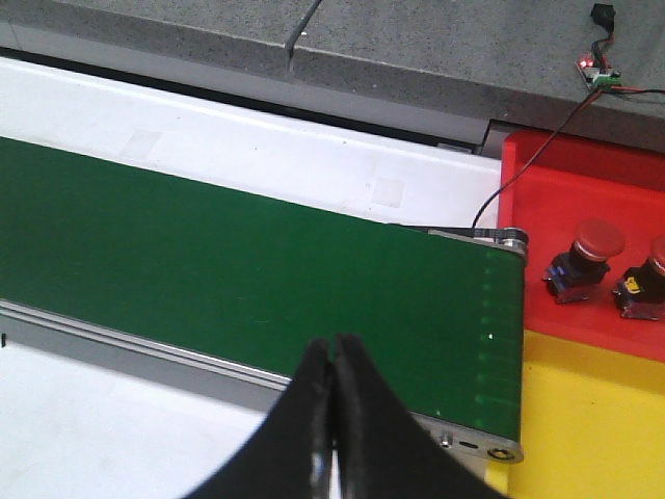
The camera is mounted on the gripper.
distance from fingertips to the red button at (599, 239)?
13.8 in, roughly.
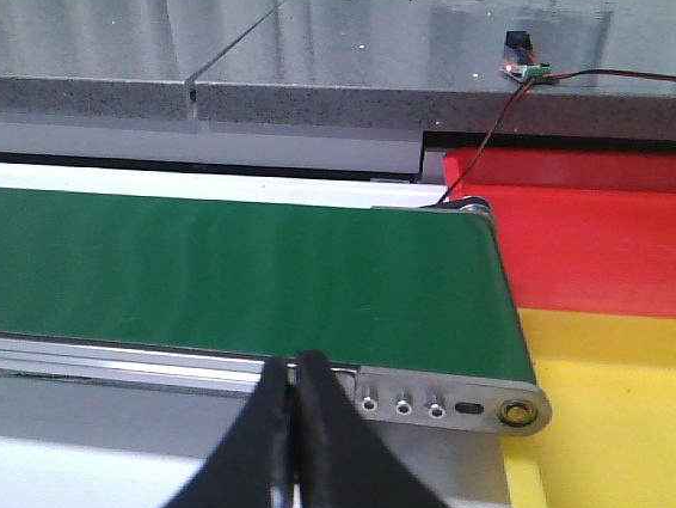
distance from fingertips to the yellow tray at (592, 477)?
8.9 in, roughly.
